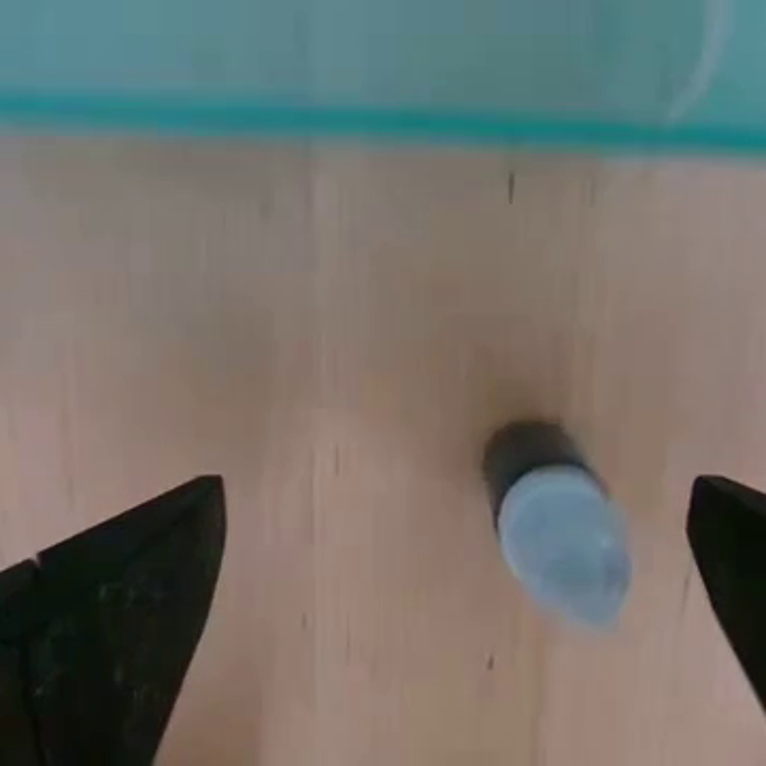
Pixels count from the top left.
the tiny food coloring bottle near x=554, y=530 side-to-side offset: 1.1 cm to the right.
